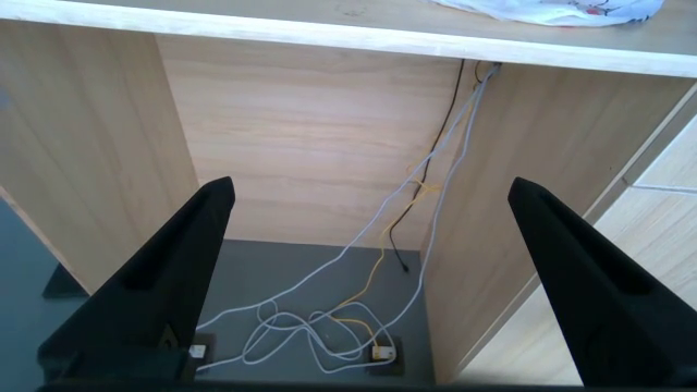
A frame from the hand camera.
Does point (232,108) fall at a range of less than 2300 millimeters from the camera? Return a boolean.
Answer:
true
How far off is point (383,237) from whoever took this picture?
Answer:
1259 millimeters
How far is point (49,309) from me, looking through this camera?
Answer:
1080 millimeters
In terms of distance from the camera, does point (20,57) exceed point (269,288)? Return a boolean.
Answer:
false
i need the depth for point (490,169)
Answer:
780 millimeters
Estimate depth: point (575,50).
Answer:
296 millimeters
